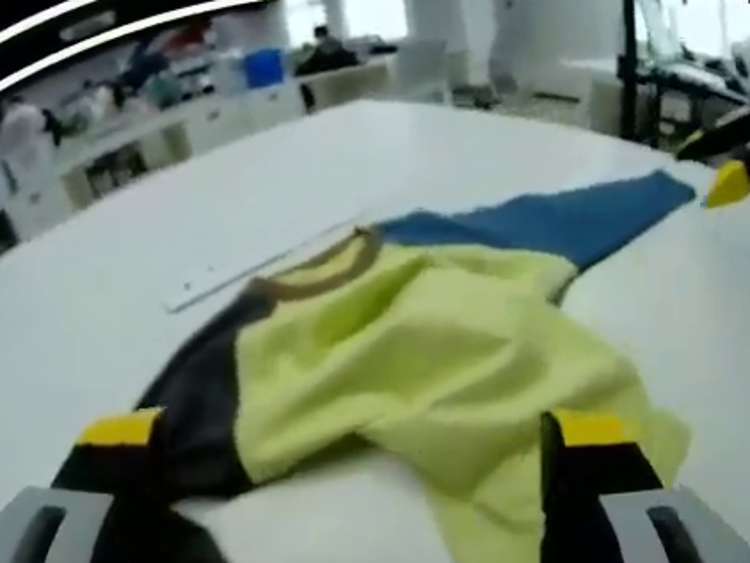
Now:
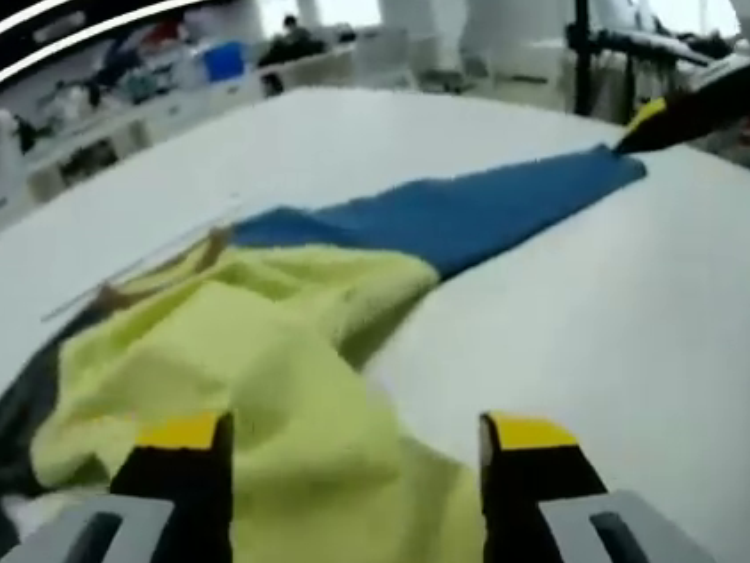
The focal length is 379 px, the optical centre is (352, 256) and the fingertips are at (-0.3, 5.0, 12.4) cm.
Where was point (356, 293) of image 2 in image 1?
[543, 282]
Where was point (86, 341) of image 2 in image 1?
[276, 330]
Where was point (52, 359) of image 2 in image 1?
[226, 349]
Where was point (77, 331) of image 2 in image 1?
[237, 321]
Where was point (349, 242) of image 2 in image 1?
[496, 243]
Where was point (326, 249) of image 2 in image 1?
[483, 248]
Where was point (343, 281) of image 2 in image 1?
[523, 273]
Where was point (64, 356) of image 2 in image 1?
[243, 345]
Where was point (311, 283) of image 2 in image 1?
[491, 275]
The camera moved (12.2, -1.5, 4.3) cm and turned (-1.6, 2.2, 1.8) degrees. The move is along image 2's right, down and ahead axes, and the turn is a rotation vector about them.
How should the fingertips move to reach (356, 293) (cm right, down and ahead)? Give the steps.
Match in image 1: (543, 282)
Lens distortion: too large to triangulate
Depth by eye ≈ 21.0 cm
Right of the camera = (x - centre x) × depth / focal length = (356 - 352) × 21.0 / 379 = 0.2 cm
Down from the camera = (y - centre y) × depth / focal length = (293 - 256) × 21.0 / 379 = 2.1 cm
From the fingertips = (right, down, depth) - fingertips = (0.2, 2.1, 21.0) - (-0.3, 5.0, 12.4) = (0.5, -2.9, 8.6) cm
Between the fingers? no
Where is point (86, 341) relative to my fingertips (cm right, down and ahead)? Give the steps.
Match in image 1: (276, 330)
Lens distortion: too large to triangulate
Depth by eye ≈ 21.1 cm
Right of the camera ≈ -18.6 cm
Down from the camera ≈ 6.0 cm
From the fingertips = (right, down, depth) - fingertips = (-18.6, 6.0, 21.1) - (-0.3, 5.0, 12.4) = (-18.3, 1.0, 8.7) cm
Between the fingers? no
